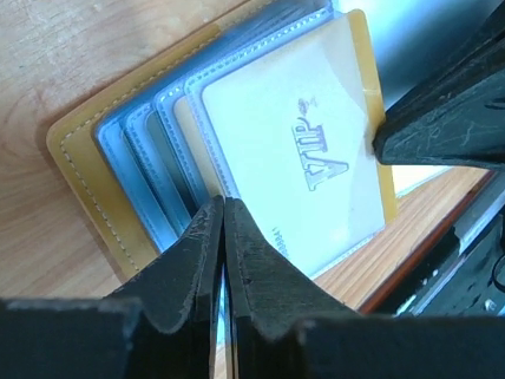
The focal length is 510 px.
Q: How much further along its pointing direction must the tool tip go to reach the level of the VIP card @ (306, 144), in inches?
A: Roughly 0.7in.
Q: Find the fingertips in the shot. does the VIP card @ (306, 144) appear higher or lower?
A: Higher.
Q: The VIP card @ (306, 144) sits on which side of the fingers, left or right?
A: Right.
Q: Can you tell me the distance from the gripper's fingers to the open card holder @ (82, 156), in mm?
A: Roughly 43mm.
